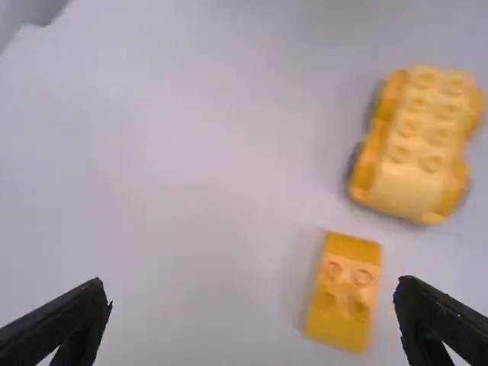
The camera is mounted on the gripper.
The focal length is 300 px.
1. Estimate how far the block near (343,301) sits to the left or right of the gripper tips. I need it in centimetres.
Right by 4.9 centimeters.
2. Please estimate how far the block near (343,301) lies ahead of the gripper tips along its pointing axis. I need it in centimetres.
4.4 centimeters.
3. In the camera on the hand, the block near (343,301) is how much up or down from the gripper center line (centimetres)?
Down by 5.1 centimeters.
